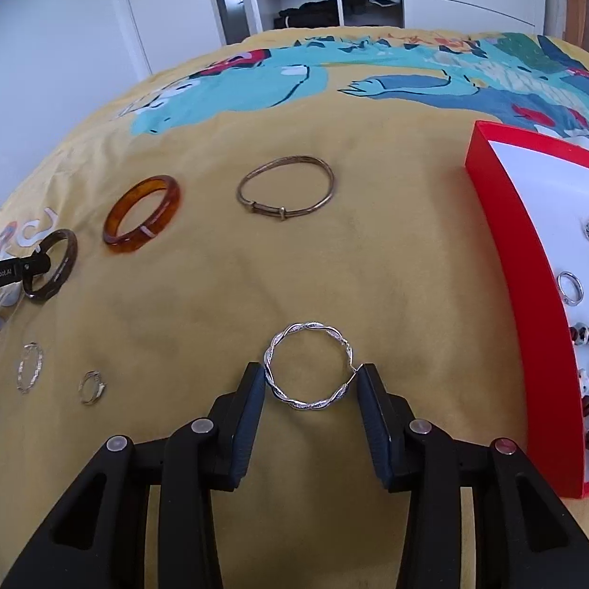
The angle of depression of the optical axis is 56°.
